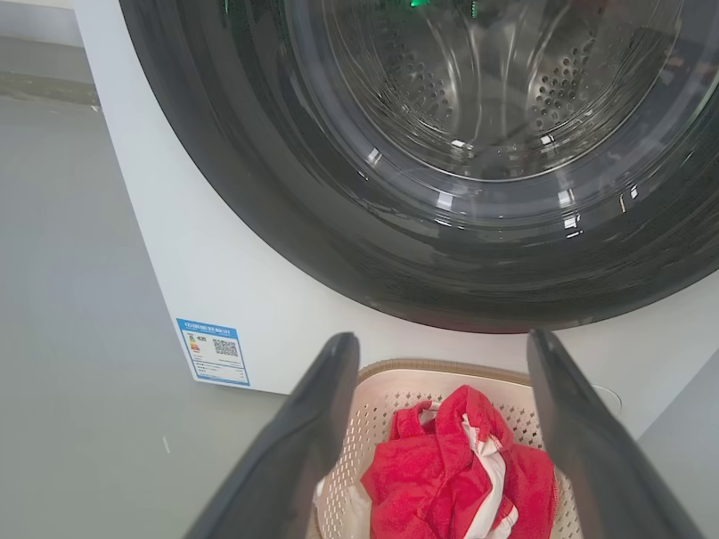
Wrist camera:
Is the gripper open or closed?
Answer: It is open.
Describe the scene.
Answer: A white front-loading washing machine with a dark round door stands on a grey floor. Below it is a pale perforated basket holding red and white fabric. Two dark gripper fingers reach in from the bottom of the view.
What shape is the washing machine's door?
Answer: The door is round.
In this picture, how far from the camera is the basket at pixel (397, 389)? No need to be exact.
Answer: 20in
